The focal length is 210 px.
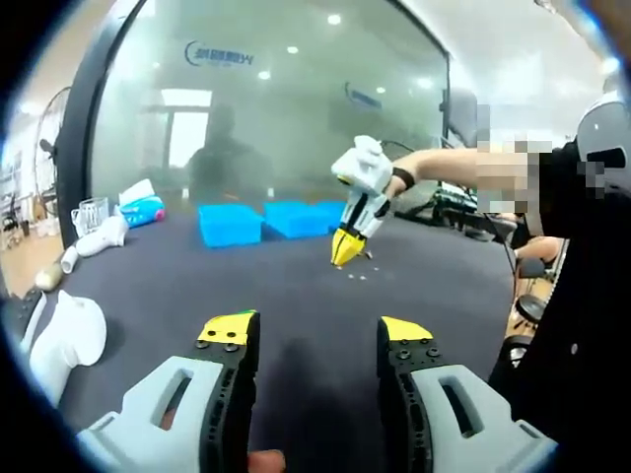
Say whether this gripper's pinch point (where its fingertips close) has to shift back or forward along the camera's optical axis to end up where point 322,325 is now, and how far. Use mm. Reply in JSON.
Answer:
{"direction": "forward", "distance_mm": 68}

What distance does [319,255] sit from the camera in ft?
1.225

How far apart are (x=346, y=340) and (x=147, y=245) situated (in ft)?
1.259

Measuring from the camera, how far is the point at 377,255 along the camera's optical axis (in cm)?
39.9

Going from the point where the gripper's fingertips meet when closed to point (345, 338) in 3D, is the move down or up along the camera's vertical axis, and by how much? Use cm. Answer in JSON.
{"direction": "down", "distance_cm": 5.2}

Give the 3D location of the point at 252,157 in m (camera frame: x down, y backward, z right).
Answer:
(-0.233, -0.623, -0.226)

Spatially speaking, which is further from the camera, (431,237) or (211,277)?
(431,237)

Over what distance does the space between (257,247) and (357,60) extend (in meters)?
0.909

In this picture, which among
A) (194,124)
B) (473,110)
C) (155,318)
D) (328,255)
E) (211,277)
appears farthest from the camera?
(473,110)

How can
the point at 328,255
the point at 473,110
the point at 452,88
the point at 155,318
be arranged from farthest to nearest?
the point at 473,110 > the point at 452,88 > the point at 328,255 > the point at 155,318

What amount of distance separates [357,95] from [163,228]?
2.886 ft

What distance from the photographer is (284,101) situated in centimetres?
61.8

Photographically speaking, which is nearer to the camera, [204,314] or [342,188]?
[204,314]

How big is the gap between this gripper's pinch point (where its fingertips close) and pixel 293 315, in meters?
0.091

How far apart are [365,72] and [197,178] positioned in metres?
0.841

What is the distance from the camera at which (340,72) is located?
27.31 inches

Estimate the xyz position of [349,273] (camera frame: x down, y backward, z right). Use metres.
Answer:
(0.068, -0.314, 0.041)

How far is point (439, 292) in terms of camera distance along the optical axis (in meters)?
0.268

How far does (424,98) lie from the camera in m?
1.044

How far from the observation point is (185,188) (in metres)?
0.526

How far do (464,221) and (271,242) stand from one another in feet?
2.457

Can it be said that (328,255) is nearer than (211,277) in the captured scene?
No

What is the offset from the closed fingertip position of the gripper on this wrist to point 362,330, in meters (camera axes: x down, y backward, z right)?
(0.051, -0.064, 0.042)

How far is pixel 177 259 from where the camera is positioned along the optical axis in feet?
0.903

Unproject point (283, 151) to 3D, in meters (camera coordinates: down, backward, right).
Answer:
(-0.268, -0.678, -0.135)

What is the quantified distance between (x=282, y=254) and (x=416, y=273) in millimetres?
234

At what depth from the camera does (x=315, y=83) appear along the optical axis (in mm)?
655
